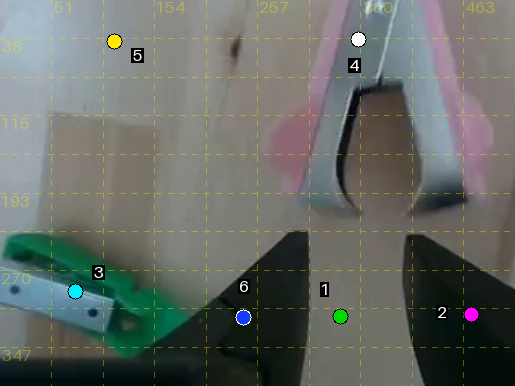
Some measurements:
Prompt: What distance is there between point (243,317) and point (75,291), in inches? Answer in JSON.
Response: {"estimate_in": 3.6}

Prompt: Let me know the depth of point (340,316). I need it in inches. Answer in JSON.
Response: {"estimate_in": 5.3}

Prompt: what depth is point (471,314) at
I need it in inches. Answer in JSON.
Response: {"estimate_in": 2.7}

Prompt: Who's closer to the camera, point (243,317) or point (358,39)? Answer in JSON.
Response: {"estimate": "point (243,317)"}

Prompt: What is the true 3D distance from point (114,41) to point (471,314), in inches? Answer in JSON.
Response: {"estimate_in": 4.8}

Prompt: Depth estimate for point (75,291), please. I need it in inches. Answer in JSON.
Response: {"estimate_in": 5.8}

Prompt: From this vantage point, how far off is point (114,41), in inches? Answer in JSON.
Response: {"estimate_in": 5.9}

